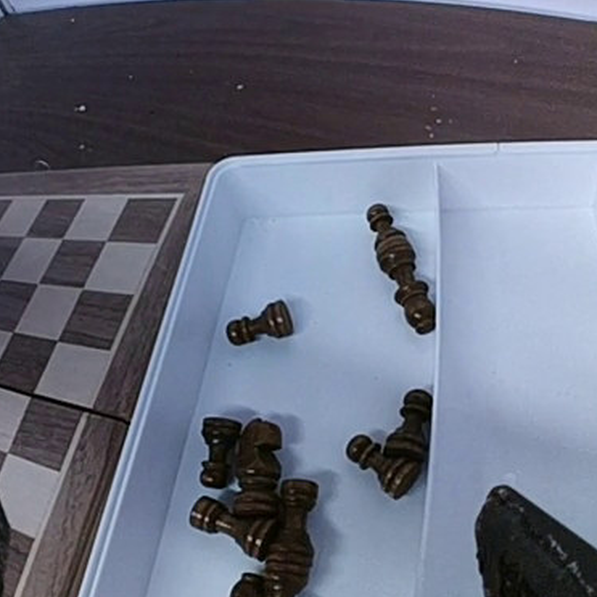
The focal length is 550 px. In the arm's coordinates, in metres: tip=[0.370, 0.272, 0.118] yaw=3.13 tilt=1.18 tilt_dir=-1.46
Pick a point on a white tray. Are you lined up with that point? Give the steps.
White tray: pixel (580, 362)
Where the gripper would land if lowered straight down: (333, 582)
Offset right in the picture ≈ 0.107 m
Offset up in the picture ≈ 0.063 m
Picture right, in the arm's axes = (cos(yaw), sin(yaw)) = (cos(3.13), sin(3.13)) = (-1.000, 0.012)
Picture up, in the arm's axes = (-sin(yaw), cos(yaw)) = (-0.012, -1.000)
Move = offset right × picture right + offset up × picture up = 0.107 × (-1.000, 0.012) + 0.063 × (-0.012, -1.000) = (-0.108, -0.062) m
Target = tip + move = (0.370, 0.272) + (-0.108, -0.062) = (0.262, 0.210) m
Length of the move = √((-0.108)² + (-0.062)²) = 0.125 m
Lined up (within 0.02 m)? 0.125 ≥ 0.02, so no
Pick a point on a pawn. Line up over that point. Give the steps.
Pawn: pixel (272, 322)
Where the gripper would land if lowered straight down: (333, 582)
Offset right in the picture ≈ -0.013 m
Offset up in the picture ≈ 0.106 m
Picture right, in the arm's axes = (cos(yaw), sin(yaw)) = (cos(3.13), sin(3.13)) = (-1.000, 0.012)
Picture up, in the arm's axes = (-sin(yaw), cos(yaw)) = (-0.012, -1.000)
Move = offset right × picture right + offset up × picture up = -0.013 × (-1.000, 0.012) + 0.106 × (-0.012, -1.000) = (0.012, -0.106) m
Target = tip + move = (0.370, 0.272) + (0.012, -0.106) = (0.382, 0.166) m
Length of the move = √(0.012² + (-0.106)²) = 0.107 m
Lined up before moving (within 0.02 m)? 0.107 ≥ 0.02, so no
